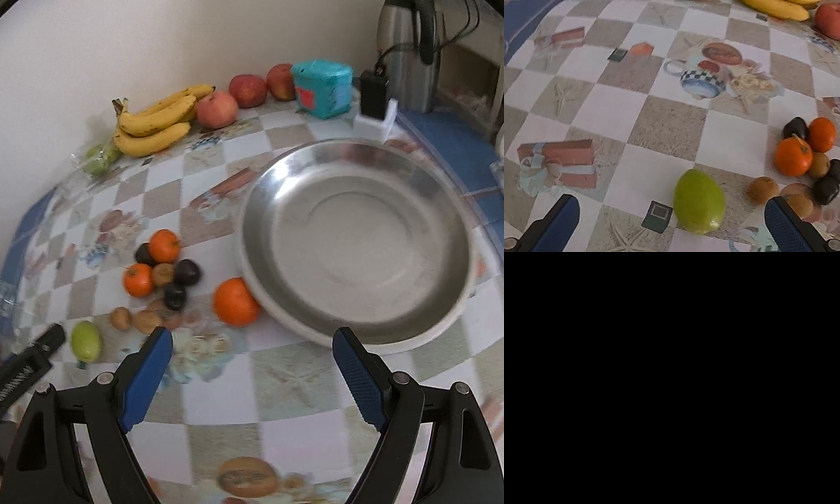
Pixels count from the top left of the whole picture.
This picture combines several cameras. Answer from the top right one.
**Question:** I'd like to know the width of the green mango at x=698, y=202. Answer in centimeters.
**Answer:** Close to 3.9 cm.

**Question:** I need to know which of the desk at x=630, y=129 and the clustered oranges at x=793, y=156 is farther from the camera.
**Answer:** the desk

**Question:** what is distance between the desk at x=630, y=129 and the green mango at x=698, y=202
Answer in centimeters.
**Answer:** Just about 10.3 cm.

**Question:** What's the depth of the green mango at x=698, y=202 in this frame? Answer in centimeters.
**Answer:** About 14.9 cm.

